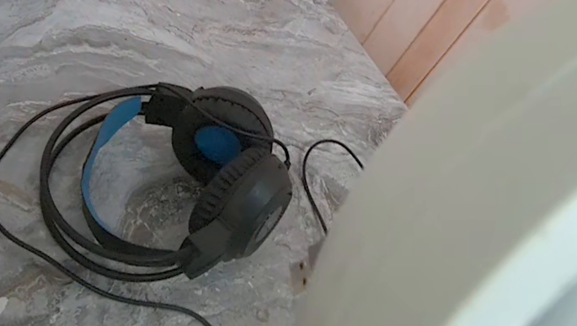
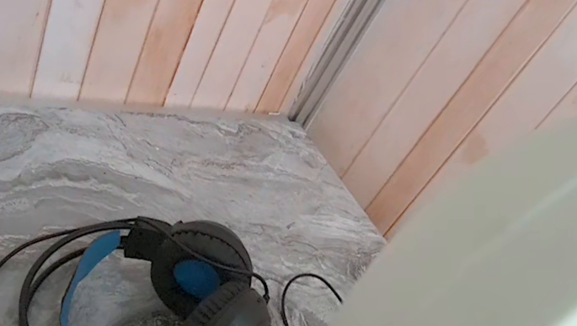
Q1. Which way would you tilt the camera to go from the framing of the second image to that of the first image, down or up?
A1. Down.

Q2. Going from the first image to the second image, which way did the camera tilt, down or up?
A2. Up.

